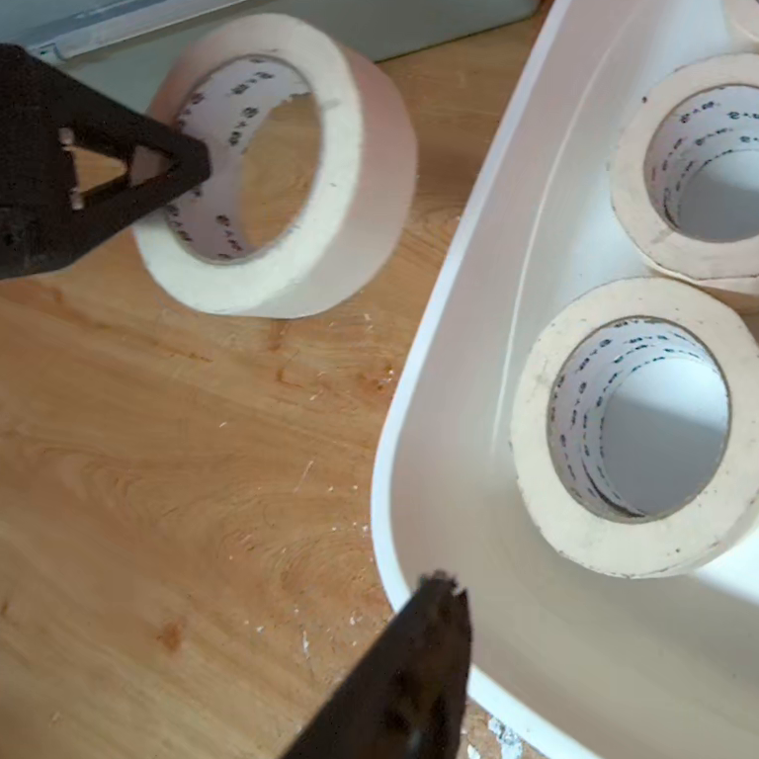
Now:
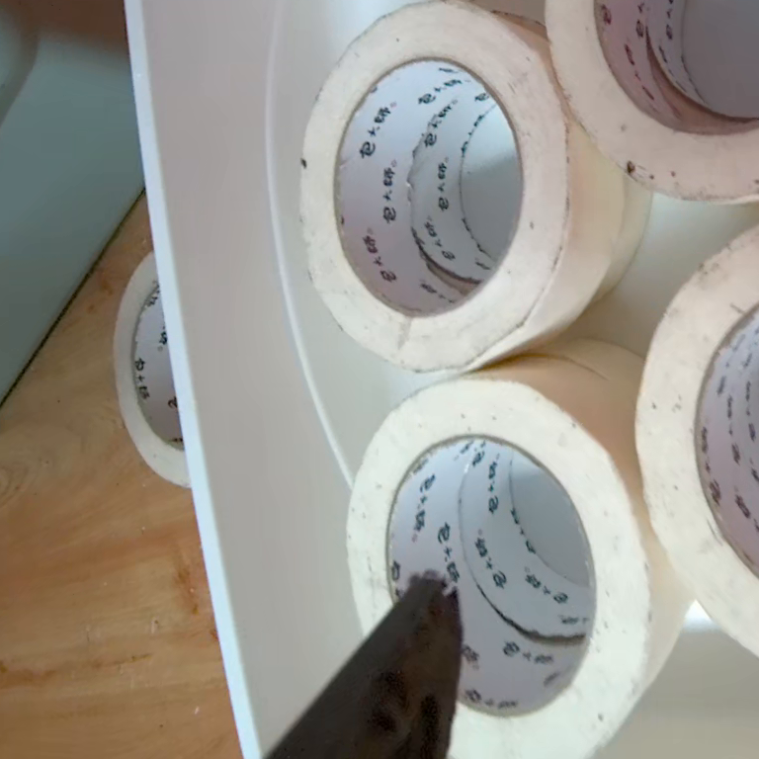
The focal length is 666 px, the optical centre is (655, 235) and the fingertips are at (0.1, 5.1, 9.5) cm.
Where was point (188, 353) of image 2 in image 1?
[500, 165]
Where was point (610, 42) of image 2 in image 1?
out of view
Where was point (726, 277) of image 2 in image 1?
out of view
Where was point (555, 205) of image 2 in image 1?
out of view
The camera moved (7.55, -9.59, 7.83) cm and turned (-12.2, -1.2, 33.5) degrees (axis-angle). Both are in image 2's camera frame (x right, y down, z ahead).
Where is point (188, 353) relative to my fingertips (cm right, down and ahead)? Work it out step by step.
Same point in image 1: (500, 165)
Lens distortion: small
Corrected for the turn = (500, 165) rotated by (12.2, 1.2, -33.5) degrees = (455, 123)
Disparity in x = 455 - 188 = 267 px
Pixels from centre = 455 - 655 = -200 px
Depth = (focal length * move right - pixels from centre * move ahead) / disparity = (666 * 7.55 - (-200) * 7.83) / 267 = (5028.3 - (-1566)) / 267 = 6594.3 / 267 = 24.7 cm
Right of the camera ~ -17.4 cm
Down from the camera ~ 4.1 cm
From the fingertips = (right, down, depth) - fingertips = (-17.4, 4.1, 24.7) - (0.1, 5.1, 9.5) = (-17.5, -1.0, 15.2) cm
Between the fingers? no
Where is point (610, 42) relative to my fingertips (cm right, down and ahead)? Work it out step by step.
Same point in image 1: out of view, so can't triangulate
Depth by eye ~ 20.2 cm
Right of the camera ~ -1.4 cm
Down from the camera ~ -5.5 cm
From the fingertips = (right, down, depth) - fingertips = (-1.4, -5.5, 20.2) - (0.1, 5.1, 9.5) = (-1.5, -10.6, 10.7) cm
Between the fingers? no
